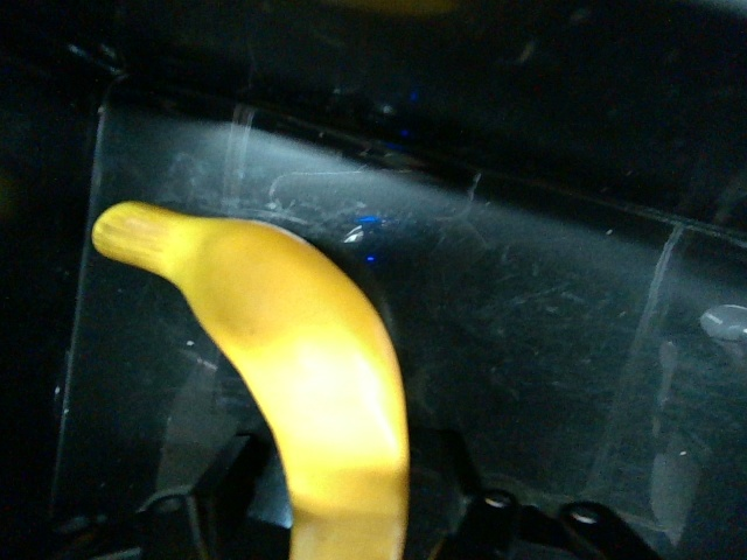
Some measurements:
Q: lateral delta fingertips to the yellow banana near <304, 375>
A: left by 0.8 centimeters
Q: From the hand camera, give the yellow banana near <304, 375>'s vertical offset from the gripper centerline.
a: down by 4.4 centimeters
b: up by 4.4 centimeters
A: b
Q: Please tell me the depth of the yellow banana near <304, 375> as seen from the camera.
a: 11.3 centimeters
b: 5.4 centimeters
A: a
